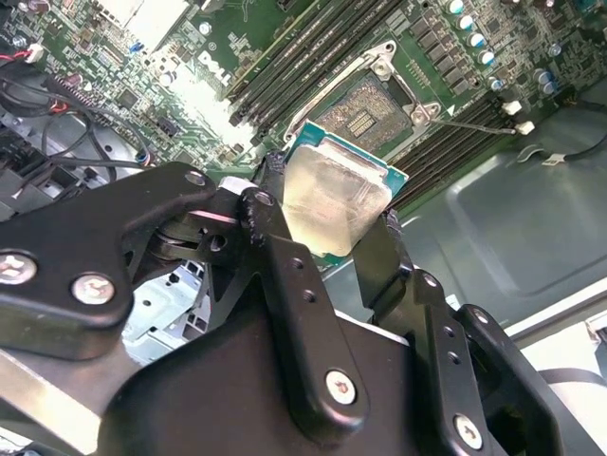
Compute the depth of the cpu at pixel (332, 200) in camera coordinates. 14 centimeters
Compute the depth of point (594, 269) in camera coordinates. 19 centimeters
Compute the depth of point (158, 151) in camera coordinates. 30 centimeters
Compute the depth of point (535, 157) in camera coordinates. 27 centimeters
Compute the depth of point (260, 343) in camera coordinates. 7 centimeters
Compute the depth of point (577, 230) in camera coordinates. 21 centimeters
